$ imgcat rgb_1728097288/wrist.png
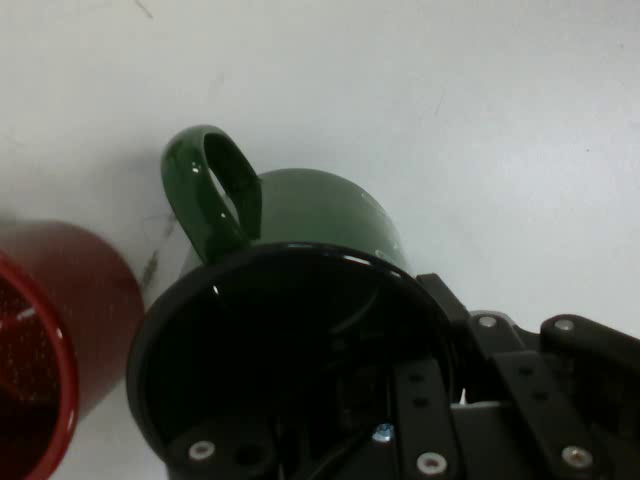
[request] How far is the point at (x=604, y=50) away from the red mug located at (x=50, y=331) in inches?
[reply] 9.4 inches.
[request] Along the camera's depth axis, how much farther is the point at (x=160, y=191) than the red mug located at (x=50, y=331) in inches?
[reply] 2.8 inches.
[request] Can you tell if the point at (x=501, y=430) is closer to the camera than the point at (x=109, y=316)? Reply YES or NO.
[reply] YES.
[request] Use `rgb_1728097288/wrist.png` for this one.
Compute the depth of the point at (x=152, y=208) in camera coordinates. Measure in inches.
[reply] 10.5 inches.
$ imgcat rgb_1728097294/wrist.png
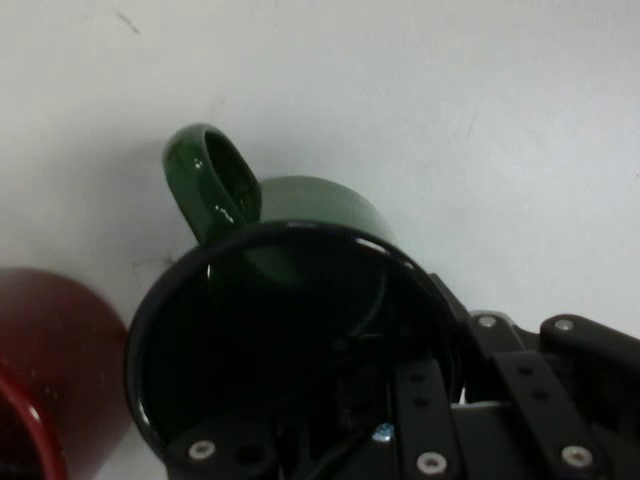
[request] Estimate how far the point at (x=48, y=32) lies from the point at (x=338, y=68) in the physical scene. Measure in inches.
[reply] 4.2 inches.
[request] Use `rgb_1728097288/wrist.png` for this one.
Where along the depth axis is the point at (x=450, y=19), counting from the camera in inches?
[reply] 10.1 inches.
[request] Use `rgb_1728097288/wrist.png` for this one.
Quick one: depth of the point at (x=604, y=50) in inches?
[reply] 10.1 inches.
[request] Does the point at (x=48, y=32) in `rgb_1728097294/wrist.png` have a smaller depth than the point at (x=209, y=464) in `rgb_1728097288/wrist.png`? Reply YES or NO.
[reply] NO.
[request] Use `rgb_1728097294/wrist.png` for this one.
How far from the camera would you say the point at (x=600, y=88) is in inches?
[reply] 8.9 inches.
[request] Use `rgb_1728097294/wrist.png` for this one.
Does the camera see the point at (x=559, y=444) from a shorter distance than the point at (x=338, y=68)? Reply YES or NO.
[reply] YES.
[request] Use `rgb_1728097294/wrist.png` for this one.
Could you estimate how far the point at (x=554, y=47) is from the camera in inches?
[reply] 8.8 inches.
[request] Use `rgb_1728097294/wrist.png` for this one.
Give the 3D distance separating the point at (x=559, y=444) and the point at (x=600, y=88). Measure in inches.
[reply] 6.7 inches.
